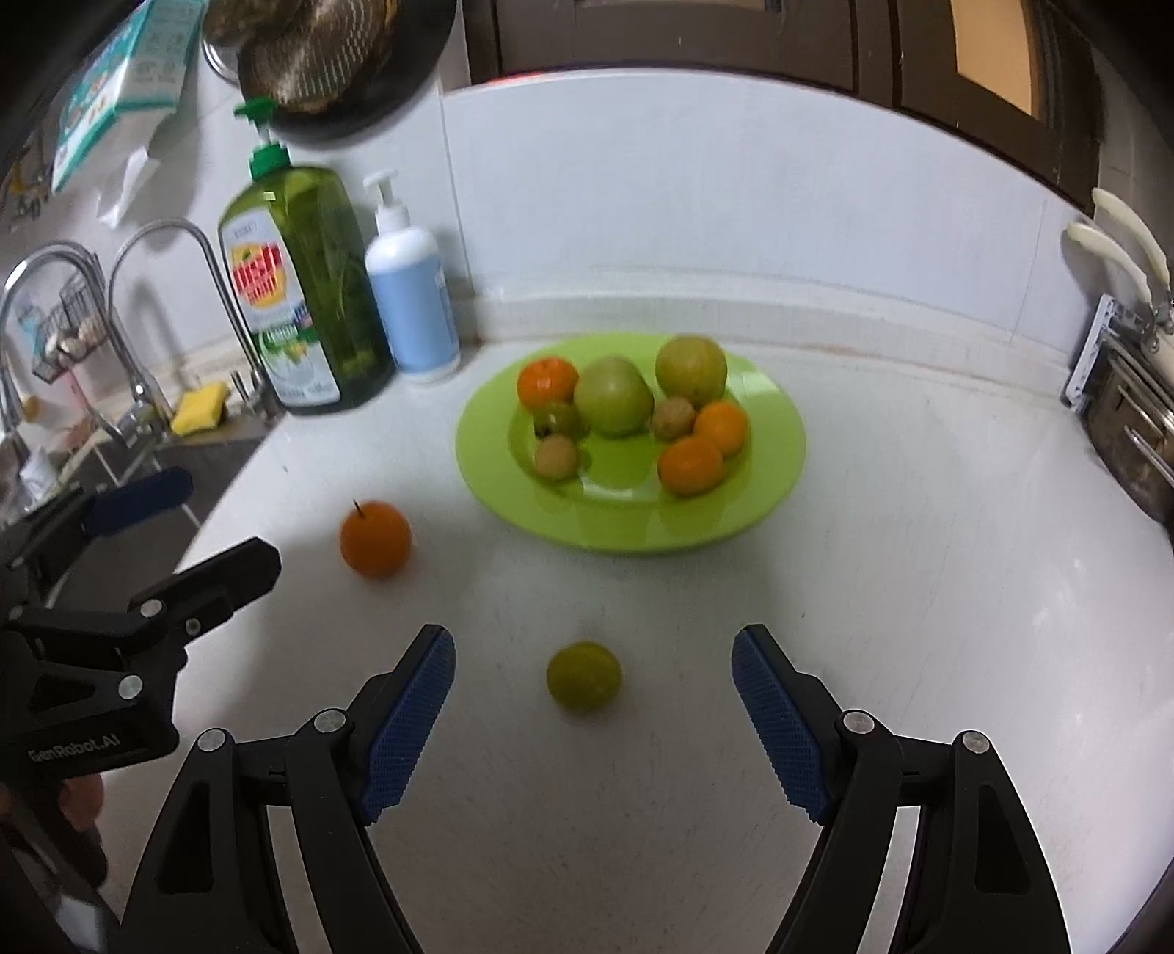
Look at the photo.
Should someone behind the camera, looking the same way, grab the orange seen at (373, 534) with their left or right hand if they want to reach across their body?
a. right
b. left
a
Suppose the image is mirrored so that its top and bottom trade places. Is the orange seen at (373, 534) then on the right or left side?
a. right
b. left
b
